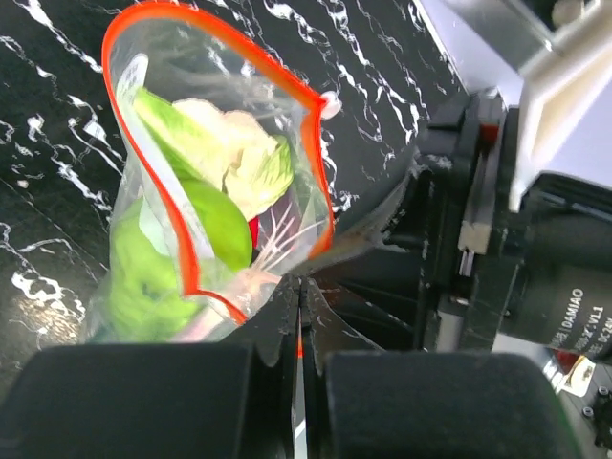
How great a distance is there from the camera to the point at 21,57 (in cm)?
32.9

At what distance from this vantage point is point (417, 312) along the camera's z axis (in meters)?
0.143

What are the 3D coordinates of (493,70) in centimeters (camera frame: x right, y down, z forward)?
(28.8, -25.1, 57.0)

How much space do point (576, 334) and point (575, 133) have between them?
0.567 m

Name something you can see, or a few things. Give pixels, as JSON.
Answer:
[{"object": "cabbage", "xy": [239, 148]}]

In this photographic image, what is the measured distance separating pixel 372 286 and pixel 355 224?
1.131 ft

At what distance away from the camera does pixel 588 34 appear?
0.081m

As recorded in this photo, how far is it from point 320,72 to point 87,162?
0.281 metres

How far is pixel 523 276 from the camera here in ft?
0.366

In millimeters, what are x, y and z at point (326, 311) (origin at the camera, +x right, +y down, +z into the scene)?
(5, 21, 102)

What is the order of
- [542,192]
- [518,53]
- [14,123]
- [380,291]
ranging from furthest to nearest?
[14,123] → [380,291] → [542,192] → [518,53]

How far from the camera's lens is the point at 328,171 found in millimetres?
472

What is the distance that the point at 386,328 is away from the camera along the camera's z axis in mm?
166

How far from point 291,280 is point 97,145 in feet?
1.046

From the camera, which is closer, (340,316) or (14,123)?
(340,316)

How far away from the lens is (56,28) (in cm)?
33.7

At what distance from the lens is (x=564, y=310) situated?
111 mm

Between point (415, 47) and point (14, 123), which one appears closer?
point (14, 123)
